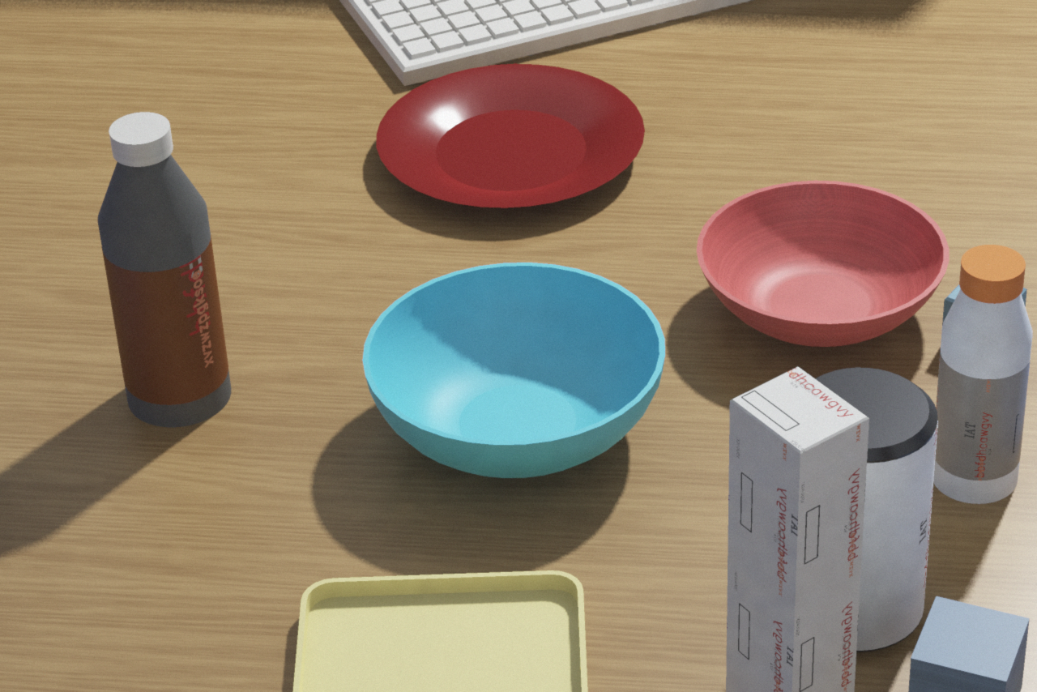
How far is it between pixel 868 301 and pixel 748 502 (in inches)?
14.39

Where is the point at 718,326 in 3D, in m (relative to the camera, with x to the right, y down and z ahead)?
(0.109, -0.011, 1.395)

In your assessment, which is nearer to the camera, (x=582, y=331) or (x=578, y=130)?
(x=582, y=331)

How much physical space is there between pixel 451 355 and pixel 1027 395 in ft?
0.99

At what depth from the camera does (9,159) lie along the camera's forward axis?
155.9cm

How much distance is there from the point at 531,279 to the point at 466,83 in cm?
25.8

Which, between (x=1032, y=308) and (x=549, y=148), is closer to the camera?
(x=1032, y=308)

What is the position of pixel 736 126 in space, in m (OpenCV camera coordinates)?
(0.133, -0.133, 1.556)

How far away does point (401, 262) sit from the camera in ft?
4.78

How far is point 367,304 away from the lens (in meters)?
1.42

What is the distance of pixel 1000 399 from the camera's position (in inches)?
48.42

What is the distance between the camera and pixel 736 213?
4.659ft

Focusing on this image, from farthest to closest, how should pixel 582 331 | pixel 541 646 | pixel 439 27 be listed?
pixel 439 27 > pixel 582 331 > pixel 541 646

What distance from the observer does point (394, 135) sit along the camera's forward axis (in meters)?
1.54

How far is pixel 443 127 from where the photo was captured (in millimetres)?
1558

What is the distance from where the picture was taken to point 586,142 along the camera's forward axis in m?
1.54

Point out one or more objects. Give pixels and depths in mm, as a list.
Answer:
- block [969,650]: 1125 mm
- bottle [983,378]: 1222 mm

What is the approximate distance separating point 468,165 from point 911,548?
1.540ft
